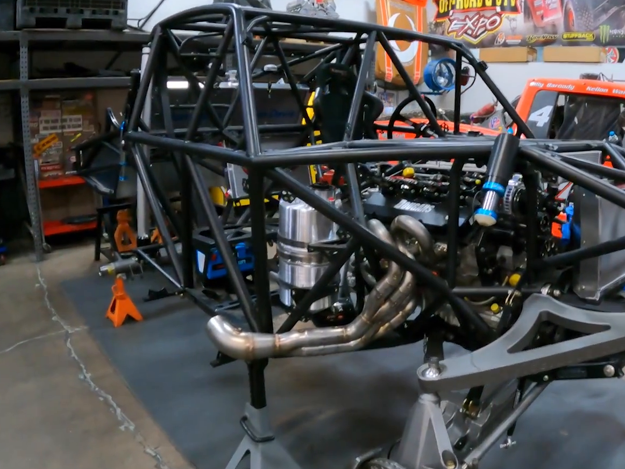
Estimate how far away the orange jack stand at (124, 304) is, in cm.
368.4
